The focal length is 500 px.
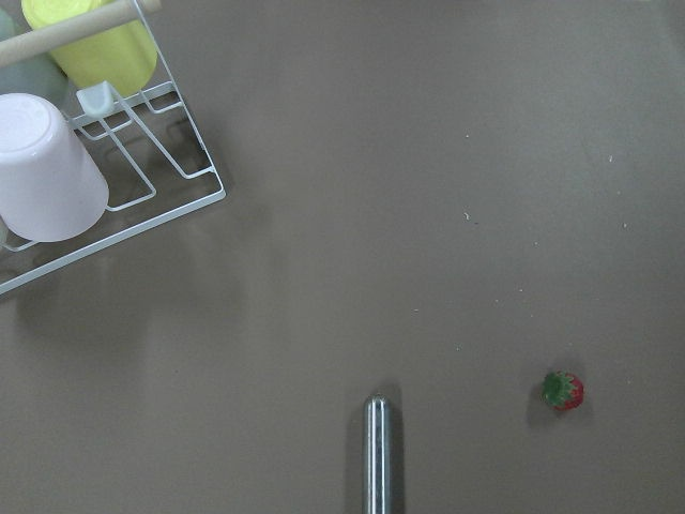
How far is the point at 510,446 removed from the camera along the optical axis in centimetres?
41.7

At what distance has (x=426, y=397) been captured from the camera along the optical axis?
425 millimetres

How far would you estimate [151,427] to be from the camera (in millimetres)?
407

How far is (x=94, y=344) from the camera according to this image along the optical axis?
1.395 feet

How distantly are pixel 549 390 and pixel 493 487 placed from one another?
0.09 metres

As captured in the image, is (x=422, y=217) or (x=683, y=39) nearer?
(x=422, y=217)

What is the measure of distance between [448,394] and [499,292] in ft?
0.34

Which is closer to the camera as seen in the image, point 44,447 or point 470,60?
point 44,447

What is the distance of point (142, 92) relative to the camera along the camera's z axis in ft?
1.56

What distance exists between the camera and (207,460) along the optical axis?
1.319ft

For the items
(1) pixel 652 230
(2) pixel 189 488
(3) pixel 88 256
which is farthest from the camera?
(1) pixel 652 230

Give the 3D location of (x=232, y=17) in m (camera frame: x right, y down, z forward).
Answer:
(-0.118, -0.260, 0.534)

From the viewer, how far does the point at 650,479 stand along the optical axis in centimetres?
41.4

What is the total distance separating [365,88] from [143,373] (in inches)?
13.65

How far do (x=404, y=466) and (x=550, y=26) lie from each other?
1.598 ft

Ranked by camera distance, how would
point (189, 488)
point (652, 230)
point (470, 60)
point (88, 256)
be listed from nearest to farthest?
point (189, 488) < point (88, 256) < point (652, 230) < point (470, 60)

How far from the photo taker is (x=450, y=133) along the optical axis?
1.656 feet

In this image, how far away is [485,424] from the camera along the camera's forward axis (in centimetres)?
42.1

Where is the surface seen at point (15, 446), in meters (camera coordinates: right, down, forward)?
(-0.264, 0.150, 0.398)

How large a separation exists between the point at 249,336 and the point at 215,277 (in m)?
0.06

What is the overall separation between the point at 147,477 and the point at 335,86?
1.314ft

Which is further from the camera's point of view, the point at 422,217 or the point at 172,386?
the point at 422,217

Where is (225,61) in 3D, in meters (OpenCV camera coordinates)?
(-0.122, -0.206, 0.517)
